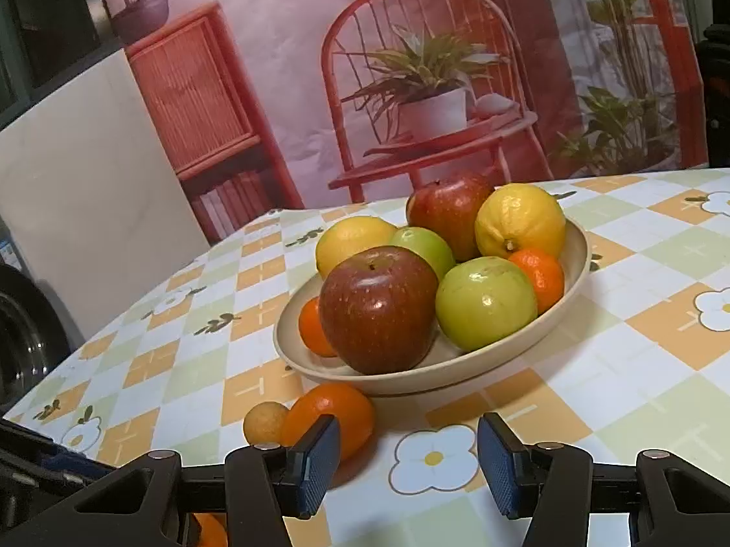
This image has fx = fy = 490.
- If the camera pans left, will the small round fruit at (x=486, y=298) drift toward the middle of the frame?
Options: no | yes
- no
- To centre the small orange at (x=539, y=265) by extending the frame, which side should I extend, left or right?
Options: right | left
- right
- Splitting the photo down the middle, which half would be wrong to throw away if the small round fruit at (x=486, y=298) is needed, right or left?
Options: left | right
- right
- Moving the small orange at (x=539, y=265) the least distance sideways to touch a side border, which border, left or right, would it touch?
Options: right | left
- right
